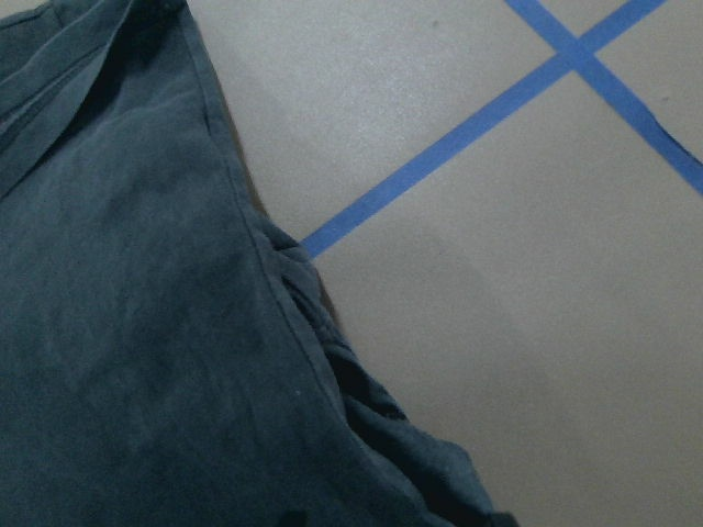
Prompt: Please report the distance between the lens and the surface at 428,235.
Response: Roughly 20.8 centimetres from the viewpoint.

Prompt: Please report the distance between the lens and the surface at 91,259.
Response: Roughly 21.1 centimetres from the viewpoint.

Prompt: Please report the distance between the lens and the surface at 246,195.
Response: Roughly 19.7 centimetres from the viewpoint.

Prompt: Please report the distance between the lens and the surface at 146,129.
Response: Roughly 21.7 centimetres from the viewpoint.

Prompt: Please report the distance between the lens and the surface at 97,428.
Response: Roughly 19.9 centimetres from the viewpoint.

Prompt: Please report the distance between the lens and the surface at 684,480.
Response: Roughly 16.8 centimetres from the viewpoint.

